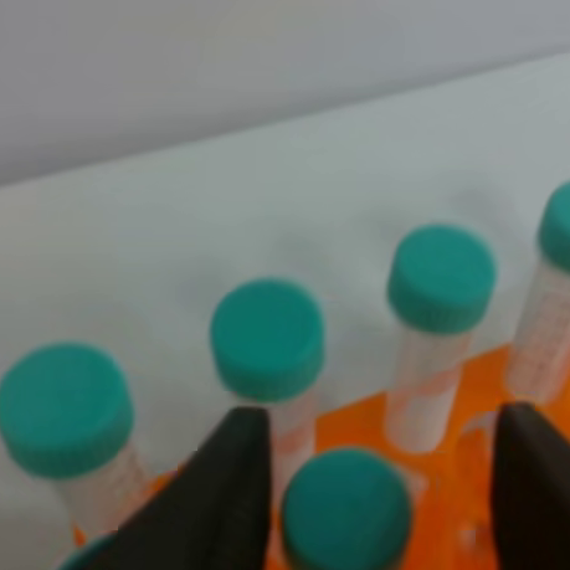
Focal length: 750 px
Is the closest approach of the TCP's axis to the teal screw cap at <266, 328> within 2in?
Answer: Yes.
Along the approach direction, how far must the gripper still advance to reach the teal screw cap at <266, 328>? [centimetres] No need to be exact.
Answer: Approximately 5cm.
